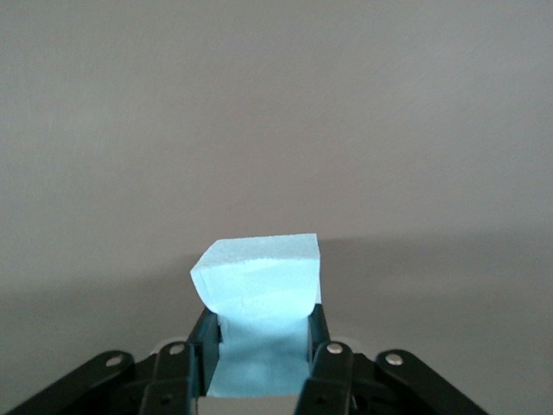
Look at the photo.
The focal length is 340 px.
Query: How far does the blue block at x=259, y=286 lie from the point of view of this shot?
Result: 14.2 cm
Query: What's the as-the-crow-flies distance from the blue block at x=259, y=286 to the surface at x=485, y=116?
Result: 23.9 cm
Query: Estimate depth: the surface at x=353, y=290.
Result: 27.3 cm
